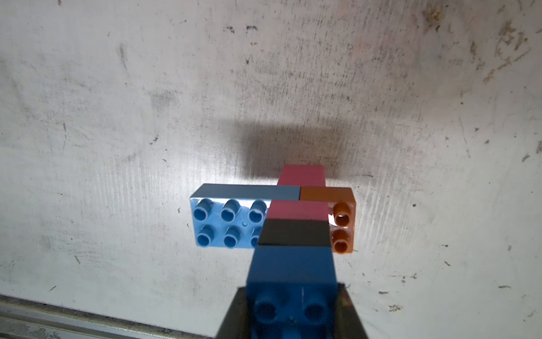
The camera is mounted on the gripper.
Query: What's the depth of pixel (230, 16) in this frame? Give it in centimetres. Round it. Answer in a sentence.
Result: The estimated depth of pixel (230, 16) from the camera is 17cm.
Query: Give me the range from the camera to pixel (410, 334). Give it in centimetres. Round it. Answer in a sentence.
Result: The distance from the camera to pixel (410, 334) is 23cm.
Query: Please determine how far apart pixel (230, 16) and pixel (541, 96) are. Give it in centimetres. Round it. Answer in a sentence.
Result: The real-world distance between pixel (230, 16) and pixel (541, 96) is approximately 22cm.
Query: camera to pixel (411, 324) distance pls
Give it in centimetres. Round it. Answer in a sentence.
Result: From where the picture was taken, pixel (411, 324) is about 22cm away.
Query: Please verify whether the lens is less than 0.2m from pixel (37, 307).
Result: No
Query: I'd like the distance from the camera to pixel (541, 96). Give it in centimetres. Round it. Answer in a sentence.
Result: The camera is separated from pixel (541, 96) by 16cm.
